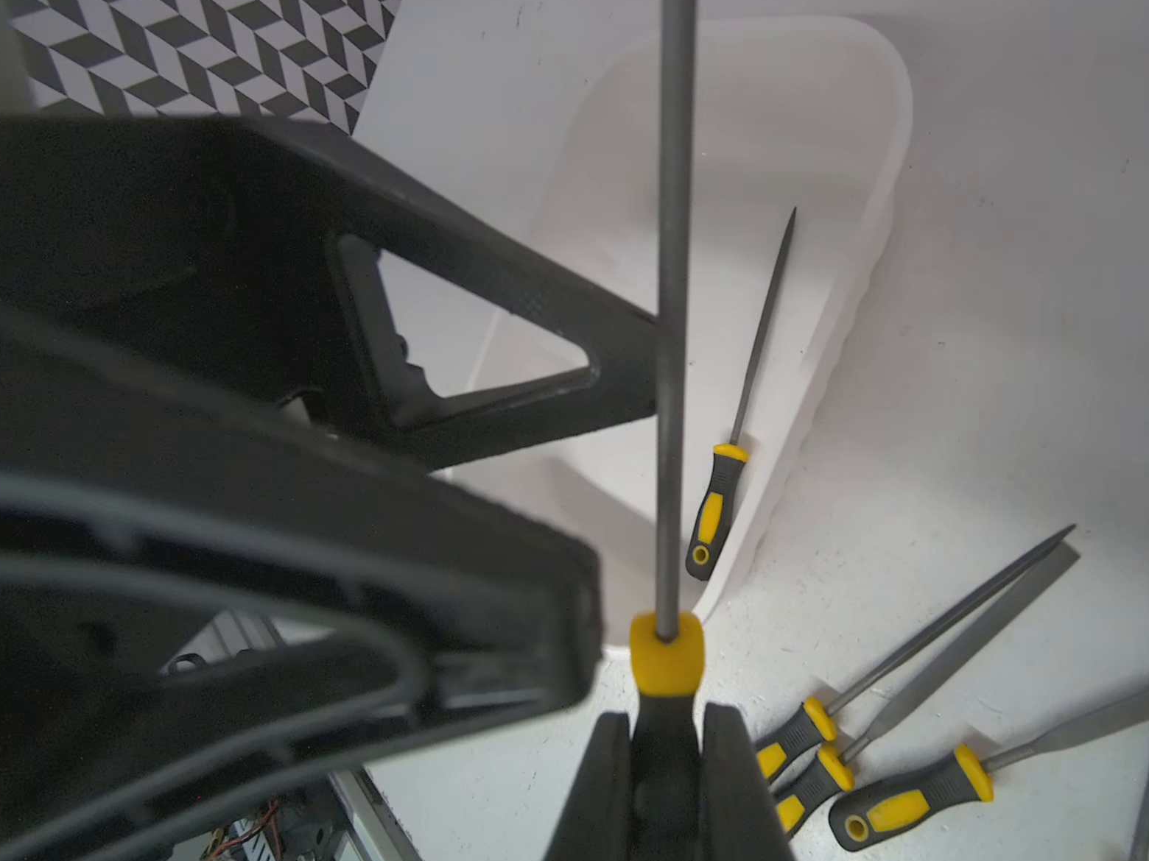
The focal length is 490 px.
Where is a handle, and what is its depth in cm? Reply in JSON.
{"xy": [889, 806], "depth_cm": 18.2}
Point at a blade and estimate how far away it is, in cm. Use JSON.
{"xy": [771, 297], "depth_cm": 24.1}
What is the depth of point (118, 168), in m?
0.069
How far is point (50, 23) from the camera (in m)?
0.393
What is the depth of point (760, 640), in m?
0.223
